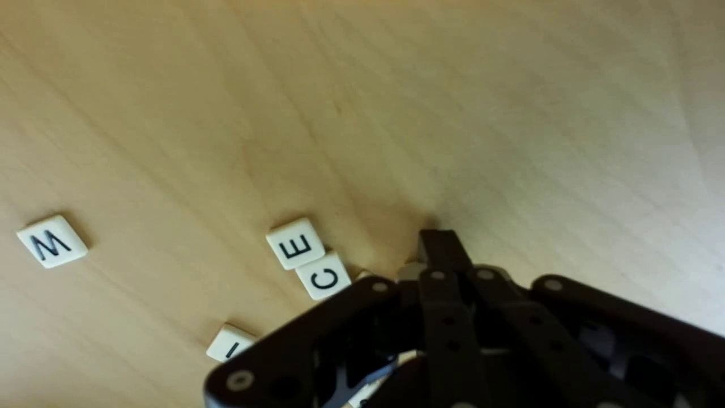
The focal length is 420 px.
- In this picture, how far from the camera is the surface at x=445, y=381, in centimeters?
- 7.6cm
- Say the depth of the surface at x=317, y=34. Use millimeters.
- 137mm
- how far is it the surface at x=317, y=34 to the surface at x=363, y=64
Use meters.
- 0.018m
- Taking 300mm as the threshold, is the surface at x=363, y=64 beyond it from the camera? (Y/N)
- N
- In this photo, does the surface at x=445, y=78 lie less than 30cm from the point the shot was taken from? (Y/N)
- Y
